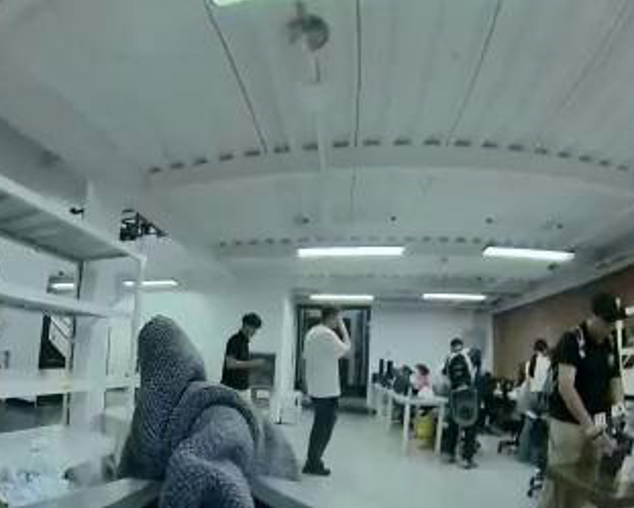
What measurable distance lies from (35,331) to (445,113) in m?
4.989

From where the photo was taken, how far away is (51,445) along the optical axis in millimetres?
1027

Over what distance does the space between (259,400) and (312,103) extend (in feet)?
14.751

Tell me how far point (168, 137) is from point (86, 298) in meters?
1.466

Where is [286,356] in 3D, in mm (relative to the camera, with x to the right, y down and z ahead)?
(-484, 1789, 5289)

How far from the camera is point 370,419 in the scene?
6.182 metres

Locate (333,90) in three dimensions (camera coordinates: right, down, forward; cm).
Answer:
(15.0, -107.7, 207.9)

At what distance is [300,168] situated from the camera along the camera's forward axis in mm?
2615

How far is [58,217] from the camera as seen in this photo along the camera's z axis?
1.154 m

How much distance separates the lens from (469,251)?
4.514 metres

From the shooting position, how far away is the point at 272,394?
4.785 metres

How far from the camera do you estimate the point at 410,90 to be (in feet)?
6.900

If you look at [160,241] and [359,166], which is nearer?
[359,166]

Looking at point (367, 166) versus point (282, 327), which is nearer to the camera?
point (367, 166)

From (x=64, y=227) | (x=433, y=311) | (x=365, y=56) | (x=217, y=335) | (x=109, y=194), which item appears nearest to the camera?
(x=64, y=227)

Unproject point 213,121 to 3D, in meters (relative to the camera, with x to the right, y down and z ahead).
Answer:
(-0.723, -1.034, 2.238)

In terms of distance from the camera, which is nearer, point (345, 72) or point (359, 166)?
point (345, 72)

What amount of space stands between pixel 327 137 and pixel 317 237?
2111 millimetres

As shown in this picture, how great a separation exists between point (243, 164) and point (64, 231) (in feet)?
5.370

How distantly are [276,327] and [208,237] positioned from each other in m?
1.974

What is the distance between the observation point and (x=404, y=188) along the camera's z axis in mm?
3321

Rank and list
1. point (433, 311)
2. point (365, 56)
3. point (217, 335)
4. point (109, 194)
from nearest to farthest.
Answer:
point (365, 56)
point (109, 194)
point (217, 335)
point (433, 311)

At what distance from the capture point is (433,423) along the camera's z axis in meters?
4.646
